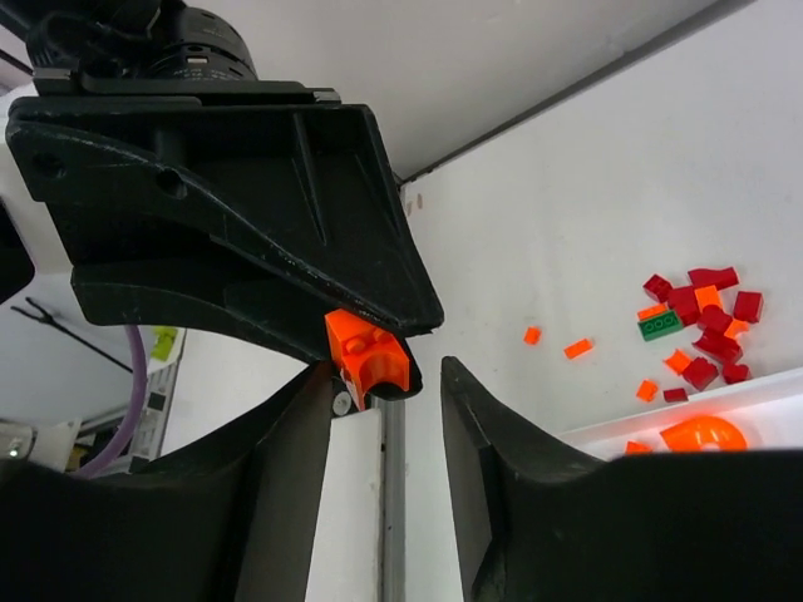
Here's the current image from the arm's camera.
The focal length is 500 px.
would moving the green brick at (x=656, y=326) left put more distance between it and the gripper? Answer in JSON. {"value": false}
Going by the photo, to move the small orange lego at (x=369, y=358) to where the green brick at (x=656, y=326) is, would you go right or left? Answer in JSON. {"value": "right"}
Which way does the small orange lego at (x=369, y=358) need to move relative to the camera to reach the green brick at (x=656, y=326), farther or closer? Answer in JSON. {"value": "farther"}
